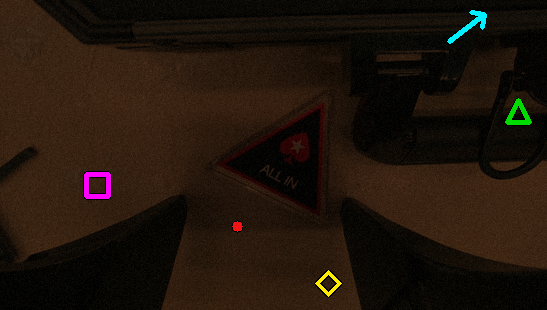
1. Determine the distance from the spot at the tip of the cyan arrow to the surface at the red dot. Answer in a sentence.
The straight-line distance between the spot at the tip of the cyan arrow and the surface at the red dot is 13.8 centimeters.
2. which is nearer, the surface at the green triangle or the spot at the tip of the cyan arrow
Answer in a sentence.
In the comparison between the surface at the green triangle and the spot at the tip of the cyan arrow, the closer to the camera is the spot at the tip of the cyan arrow.
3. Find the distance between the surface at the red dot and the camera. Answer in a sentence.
In camera coordinates, the surface at the red dot has a depth of 15.7 centimeters.
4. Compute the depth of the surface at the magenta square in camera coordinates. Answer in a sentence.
Along the camera's viewing axis, the surface at the magenta square is 14.9 centimeters out.
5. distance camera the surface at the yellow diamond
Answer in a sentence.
The surface at the yellow diamond sits 16.9 centimeters from the camera.
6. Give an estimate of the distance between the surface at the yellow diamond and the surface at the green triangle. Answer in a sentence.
Measured point to point, the surface at the yellow diamond and the surface at the green triangle are 13.8 centimeters apart.
